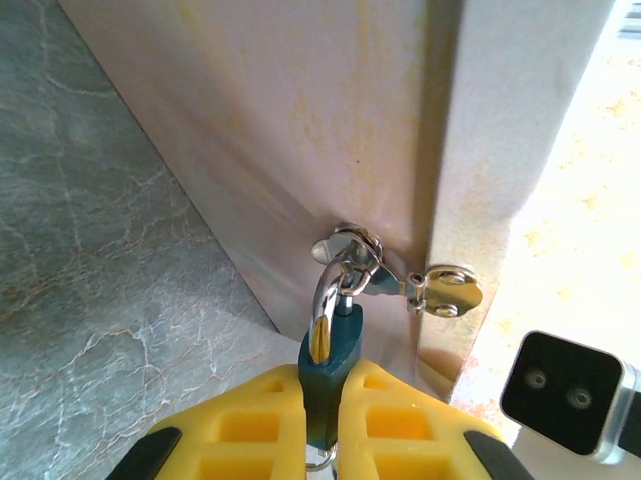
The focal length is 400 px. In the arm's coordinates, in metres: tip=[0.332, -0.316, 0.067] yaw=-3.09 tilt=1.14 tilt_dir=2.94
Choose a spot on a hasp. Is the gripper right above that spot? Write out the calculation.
Hasp: at (441, 288)
Where the gripper would land: (148, 312)
Error right in the picture ≈ 0.017 m
Error up in the picture ≈ 0.025 m
Picture right, in the arm's axes = (cos(yaw), sin(yaw)) = (cos(-3.09), sin(-3.09)) = (-0.999, -0.052)
Picture up, in the arm's axes = (-sin(yaw), cos(yaw)) = (0.052, -0.999)
Move = error right · picture right + error up · picture up = 0.017 · (-0.999, -0.052) + 0.025 · (0.052, -0.999) = (-0.016, -0.026) m
Goal = tip + move = (0.332, -0.316) + (-0.016, -0.026) = (0.316, -0.342) m
Length of the move = √((-0.016)² + (-0.026)²) = 0.031 m
Lined up (within 0.02 m)? 0.031 ≥ 0.02, so no
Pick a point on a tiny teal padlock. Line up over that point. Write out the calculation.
Tiny teal padlock: at (334, 356)
Where the gripper would land: (148, 312)
Error right in the picture ≈ -0.001 m
Error up in the picture ≈ 0.016 m, ignoring height (the point only appears below the landing spot because of the viewpoint)
Picture right, in the arm's axes = (cos(yaw), sin(yaw)) = (cos(-3.09), sin(-3.09)) = (-0.999, -0.052)
Picture up, in the arm's axes = (-sin(yaw), cos(yaw)) = (0.052, -0.999)
Move = error right · picture right + error up · picture up = -0.001 · (-0.999, -0.052) + 0.016 · (0.052, -0.999) = (0.002, -0.016) m
Goal = tip + move = (0.332, -0.316) + (0.002, -0.016) = (0.334, -0.332) m
Length of the move = √(0.002² + (-0.016)²) = 0.016 m
Already lined up (within 0.02 m)? 0.016 < 0.02, so yes
